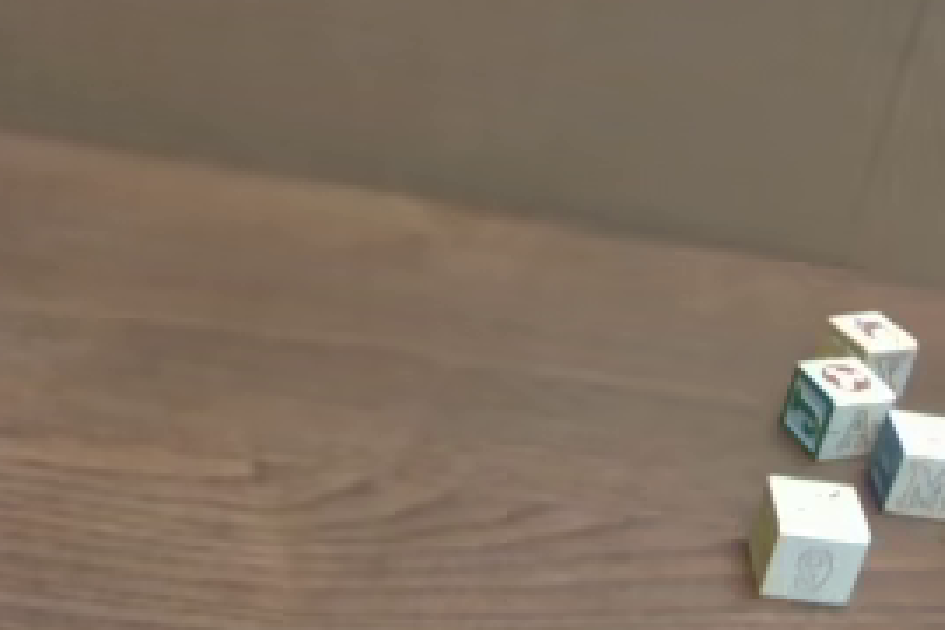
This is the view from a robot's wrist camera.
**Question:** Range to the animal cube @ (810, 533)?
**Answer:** I'd say 36.1cm.

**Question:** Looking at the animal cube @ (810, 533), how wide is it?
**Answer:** Close to 3.6cm.

